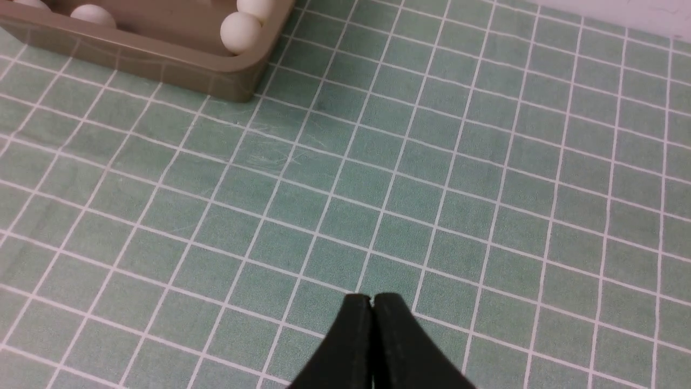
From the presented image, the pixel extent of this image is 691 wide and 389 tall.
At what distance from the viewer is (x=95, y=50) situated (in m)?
0.44

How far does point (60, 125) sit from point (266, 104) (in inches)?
7.39

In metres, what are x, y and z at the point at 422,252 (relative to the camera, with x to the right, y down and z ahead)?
(0.057, 0.042, 0.419)

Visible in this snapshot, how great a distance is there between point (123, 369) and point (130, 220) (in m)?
0.12

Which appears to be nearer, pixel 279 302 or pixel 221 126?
pixel 279 302

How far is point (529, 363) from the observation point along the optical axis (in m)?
0.38

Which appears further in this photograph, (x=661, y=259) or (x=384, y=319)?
(x=661, y=259)

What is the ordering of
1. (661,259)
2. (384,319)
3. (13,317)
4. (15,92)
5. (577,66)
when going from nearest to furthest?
(384,319) < (13,317) < (661,259) < (15,92) < (577,66)

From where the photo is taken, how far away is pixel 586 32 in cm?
54.0

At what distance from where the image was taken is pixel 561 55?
52.4cm

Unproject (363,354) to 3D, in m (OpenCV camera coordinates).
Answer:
(0.001, 0.027, 0.088)

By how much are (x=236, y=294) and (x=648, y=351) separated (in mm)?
333

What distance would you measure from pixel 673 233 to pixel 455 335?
22.5 cm

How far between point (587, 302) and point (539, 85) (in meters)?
0.23

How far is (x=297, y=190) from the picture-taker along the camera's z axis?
438mm

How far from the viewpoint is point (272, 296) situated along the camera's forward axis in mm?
396

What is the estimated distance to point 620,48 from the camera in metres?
0.53

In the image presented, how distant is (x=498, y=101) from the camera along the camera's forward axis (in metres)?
0.49

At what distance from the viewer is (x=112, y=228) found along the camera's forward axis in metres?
0.41

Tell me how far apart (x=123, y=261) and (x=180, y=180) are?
8.3cm

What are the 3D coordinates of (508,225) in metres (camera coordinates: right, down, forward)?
(0.135, 0.020, 0.434)

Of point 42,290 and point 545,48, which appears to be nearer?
point 42,290

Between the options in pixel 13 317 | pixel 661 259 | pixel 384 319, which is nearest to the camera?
pixel 384 319
